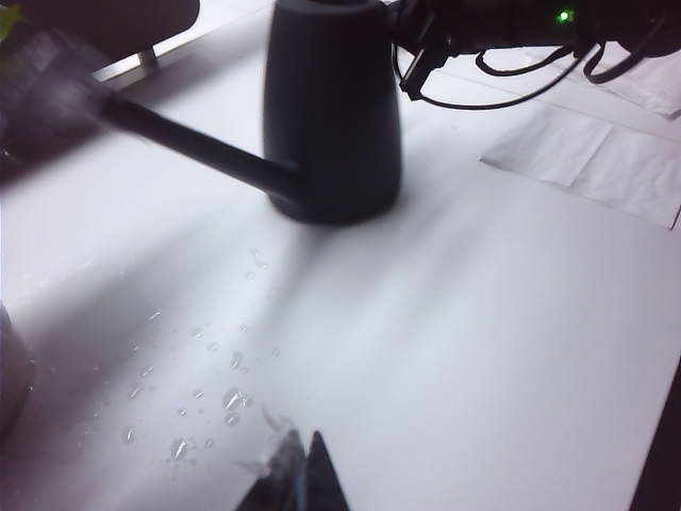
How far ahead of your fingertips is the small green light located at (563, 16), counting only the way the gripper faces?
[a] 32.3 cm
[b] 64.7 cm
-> a
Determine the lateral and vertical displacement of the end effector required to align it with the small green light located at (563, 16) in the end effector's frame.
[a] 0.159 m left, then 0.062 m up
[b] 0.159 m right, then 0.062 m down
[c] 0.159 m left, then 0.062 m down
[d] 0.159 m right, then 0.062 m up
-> d
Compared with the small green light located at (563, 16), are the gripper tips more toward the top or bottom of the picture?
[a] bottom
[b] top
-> a
